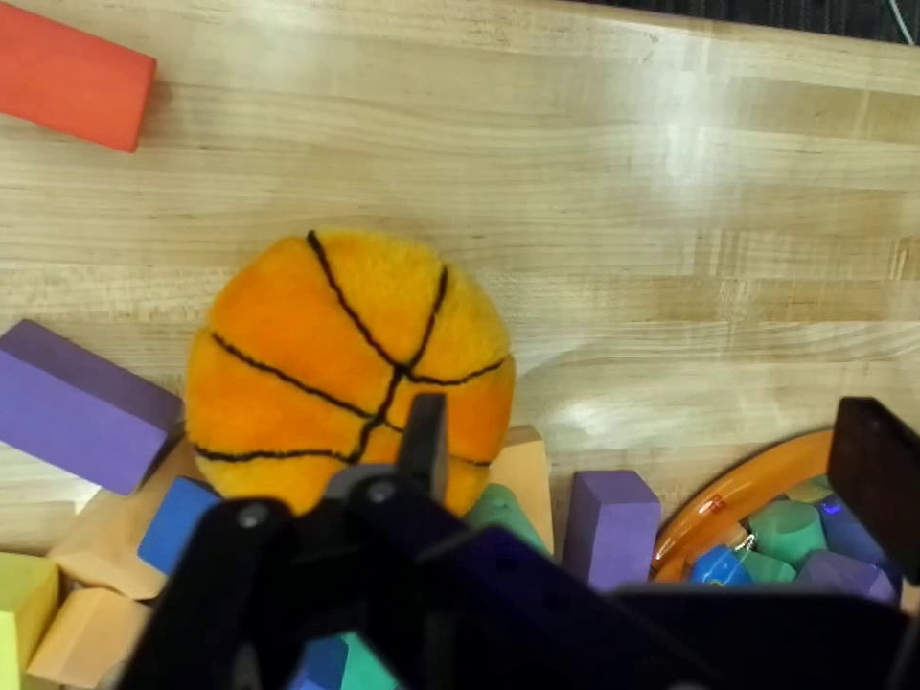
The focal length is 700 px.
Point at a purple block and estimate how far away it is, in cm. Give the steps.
Pixel: (49, 399)
Endpoints: (41, 458), (94, 355)
Span in the image = √((94 - 41)² + (458 - 355)²) = 116 px
Physical span ≈ 5.0 cm
Depth = focal length · physical span / span in the image = 700 · 5.0 / 116 = 30.2 cm
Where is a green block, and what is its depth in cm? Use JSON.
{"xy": [496, 509], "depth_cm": 35.5}
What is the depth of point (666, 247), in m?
0.387
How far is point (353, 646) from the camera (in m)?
0.365
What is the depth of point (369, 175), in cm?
33.4
